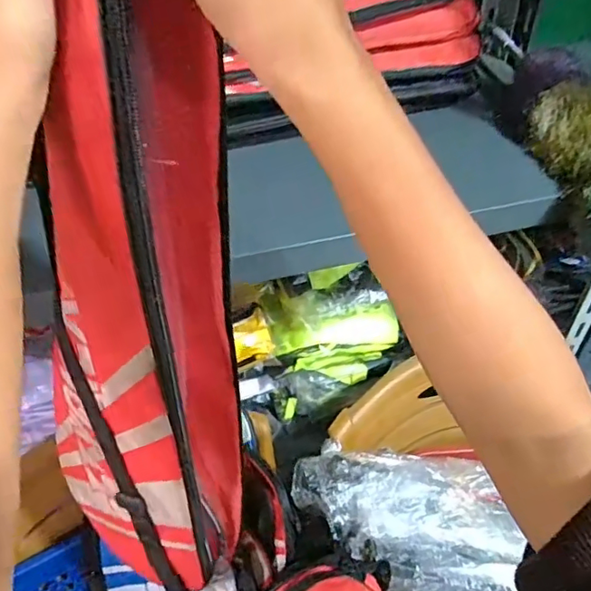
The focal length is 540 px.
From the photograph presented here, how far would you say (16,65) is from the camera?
0.737 feet

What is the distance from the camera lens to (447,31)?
0.706 metres

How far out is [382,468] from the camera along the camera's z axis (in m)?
0.653

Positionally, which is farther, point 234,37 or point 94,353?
point 94,353

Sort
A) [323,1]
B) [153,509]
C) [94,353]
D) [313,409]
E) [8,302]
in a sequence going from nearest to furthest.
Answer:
[323,1] → [8,302] → [94,353] → [153,509] → [313,409]

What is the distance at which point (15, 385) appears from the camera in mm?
247

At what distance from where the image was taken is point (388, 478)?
644mm

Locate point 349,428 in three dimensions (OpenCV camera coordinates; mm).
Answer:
(75, 184, 716)

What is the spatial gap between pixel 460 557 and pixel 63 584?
0.553 metres

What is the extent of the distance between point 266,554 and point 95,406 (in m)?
0.305

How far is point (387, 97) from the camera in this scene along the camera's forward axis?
0.238 metres

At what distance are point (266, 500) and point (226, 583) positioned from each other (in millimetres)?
97

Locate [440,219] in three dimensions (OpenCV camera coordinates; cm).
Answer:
(6.6, -3.3, 24.4)

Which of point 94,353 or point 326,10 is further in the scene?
point 94,353

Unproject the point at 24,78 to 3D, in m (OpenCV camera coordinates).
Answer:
(-0.103, -0.081, 0.228)

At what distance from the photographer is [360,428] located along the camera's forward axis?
717 millimetres

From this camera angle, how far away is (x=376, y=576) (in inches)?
21.61

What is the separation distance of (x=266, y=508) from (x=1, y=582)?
1.326 ft

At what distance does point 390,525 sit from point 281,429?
0.320 meters

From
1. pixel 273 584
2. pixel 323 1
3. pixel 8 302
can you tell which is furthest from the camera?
pixel 273 584

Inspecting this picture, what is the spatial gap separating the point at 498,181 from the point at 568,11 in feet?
1.155

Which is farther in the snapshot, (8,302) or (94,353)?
(94,353)

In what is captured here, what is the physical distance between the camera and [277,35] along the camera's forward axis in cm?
21.2
